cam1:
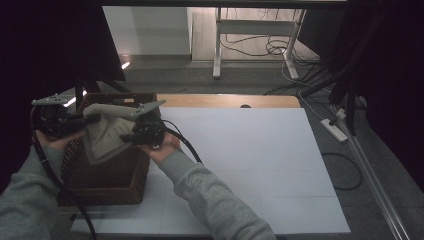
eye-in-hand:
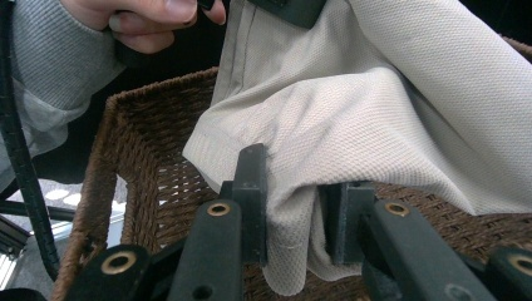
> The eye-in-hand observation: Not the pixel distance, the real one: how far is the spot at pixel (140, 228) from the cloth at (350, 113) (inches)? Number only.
9.1
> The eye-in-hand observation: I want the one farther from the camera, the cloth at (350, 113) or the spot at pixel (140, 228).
spot at pixel (140, 228)
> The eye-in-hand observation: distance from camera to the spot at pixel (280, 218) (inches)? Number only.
3.2
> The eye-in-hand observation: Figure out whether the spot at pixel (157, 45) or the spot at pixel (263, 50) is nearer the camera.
spot at pixel (263, 50)
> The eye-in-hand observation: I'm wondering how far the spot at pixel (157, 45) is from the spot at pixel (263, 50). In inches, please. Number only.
3.4
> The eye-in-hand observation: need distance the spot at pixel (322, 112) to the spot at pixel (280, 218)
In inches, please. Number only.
1.5
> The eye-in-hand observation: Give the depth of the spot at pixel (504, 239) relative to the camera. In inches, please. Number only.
9.1
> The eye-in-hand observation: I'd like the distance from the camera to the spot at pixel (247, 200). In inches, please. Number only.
3.0
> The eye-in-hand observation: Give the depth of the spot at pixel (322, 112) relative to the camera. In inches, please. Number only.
3.6
